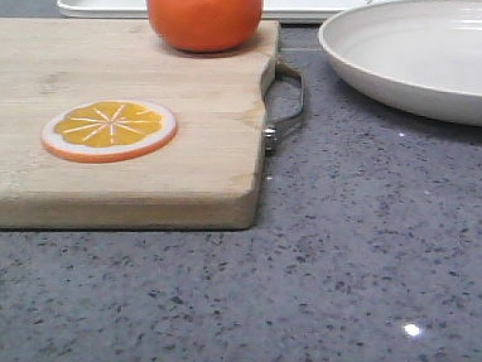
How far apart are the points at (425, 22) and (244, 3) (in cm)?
15.4
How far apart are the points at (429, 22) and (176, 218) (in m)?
0.286
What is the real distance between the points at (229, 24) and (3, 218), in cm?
17.4
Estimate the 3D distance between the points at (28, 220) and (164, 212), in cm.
5.2
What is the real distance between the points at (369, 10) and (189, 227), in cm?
25.6
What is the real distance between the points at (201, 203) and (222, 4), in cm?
16.0
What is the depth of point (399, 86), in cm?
30.2
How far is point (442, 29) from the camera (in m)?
0.453
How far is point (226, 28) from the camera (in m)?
0.363
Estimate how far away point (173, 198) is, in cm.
23.0
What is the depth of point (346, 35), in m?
0.422
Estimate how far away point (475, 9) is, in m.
0.457
